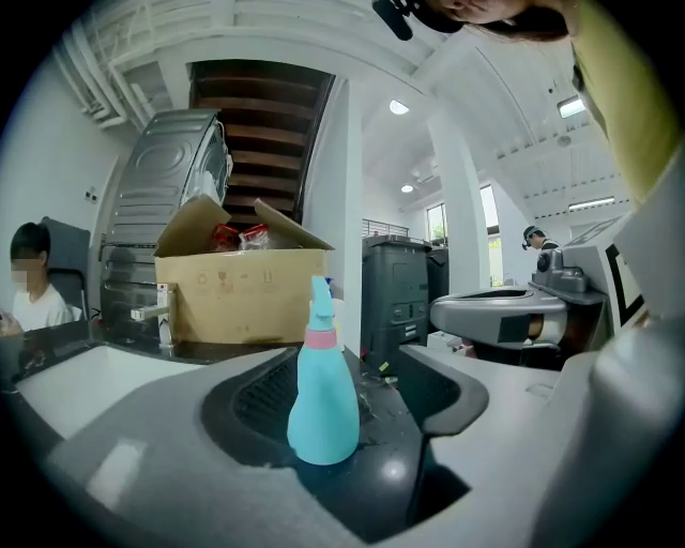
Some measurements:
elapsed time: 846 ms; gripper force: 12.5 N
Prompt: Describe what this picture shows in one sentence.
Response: A fisheye view of a white-walled indoor workspace shows a turquoise spray bottle in front of an open cardboard box, with dark bins, grey equipment and a few people around.

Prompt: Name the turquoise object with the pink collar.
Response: It is a spray bottle.

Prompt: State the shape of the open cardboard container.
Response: Boxy, with flaps sticking out

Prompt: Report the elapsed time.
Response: The elapsed time is 846 ms.

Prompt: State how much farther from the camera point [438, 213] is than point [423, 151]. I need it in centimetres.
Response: 242 centimeters

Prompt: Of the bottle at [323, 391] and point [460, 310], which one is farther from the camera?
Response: the bottle at [323, 391]

